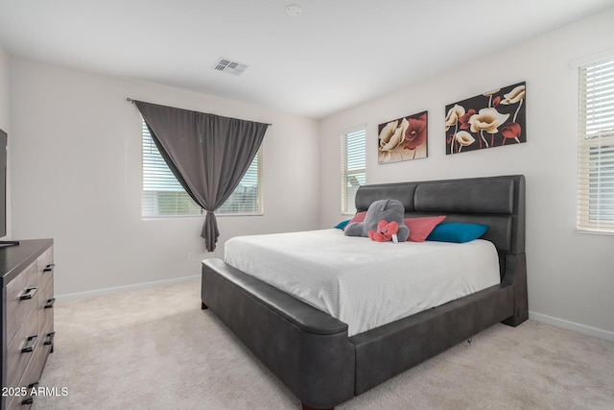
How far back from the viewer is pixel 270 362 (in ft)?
5.50

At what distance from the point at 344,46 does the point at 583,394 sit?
2.99 m

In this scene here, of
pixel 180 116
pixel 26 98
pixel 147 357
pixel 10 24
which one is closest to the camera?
pixel 147 357

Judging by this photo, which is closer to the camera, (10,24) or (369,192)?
(10,24)

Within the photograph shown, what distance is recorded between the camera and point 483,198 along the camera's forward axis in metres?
2.74

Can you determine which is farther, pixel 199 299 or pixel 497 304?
pixel 199 299

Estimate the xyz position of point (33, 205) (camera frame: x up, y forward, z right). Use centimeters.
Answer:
(-1, 300, -279)

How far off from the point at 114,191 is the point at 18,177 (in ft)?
2.66

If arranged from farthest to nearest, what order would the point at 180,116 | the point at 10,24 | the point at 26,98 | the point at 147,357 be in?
the point at 180,116 > the point at 26,98 > the point at 10,24 > the point at 147,357

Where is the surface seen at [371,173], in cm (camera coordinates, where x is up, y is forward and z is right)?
(45, 423, 93)

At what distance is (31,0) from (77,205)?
1.92 meters

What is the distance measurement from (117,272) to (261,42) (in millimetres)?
2992

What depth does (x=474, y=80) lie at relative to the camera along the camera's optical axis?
306 cm

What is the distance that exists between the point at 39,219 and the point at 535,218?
4.82m

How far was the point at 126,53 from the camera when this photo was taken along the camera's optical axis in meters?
2.85

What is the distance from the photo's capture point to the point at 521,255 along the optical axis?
8.54 ft

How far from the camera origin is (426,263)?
1.93 m

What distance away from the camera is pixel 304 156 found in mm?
5000

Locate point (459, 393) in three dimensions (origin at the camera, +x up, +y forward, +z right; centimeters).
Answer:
(-103, 161, 83)

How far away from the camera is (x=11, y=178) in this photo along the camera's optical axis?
291 cm

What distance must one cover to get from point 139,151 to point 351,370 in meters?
3.43

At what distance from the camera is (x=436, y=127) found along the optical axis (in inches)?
135

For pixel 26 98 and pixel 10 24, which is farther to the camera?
pixel 26 98
